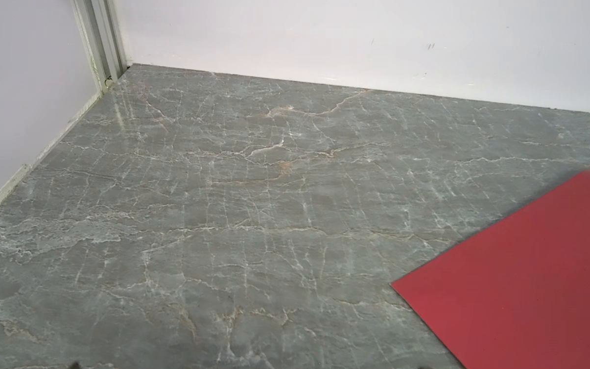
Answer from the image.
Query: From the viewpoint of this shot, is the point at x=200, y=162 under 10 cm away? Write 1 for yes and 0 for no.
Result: 0
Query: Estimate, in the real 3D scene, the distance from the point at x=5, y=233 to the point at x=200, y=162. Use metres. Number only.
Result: 0.161
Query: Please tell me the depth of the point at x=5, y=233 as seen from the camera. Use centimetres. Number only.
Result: 21.1
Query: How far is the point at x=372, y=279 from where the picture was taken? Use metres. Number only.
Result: 0.231
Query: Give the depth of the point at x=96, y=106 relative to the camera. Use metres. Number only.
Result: 0.338
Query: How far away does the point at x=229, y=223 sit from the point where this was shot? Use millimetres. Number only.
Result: 247
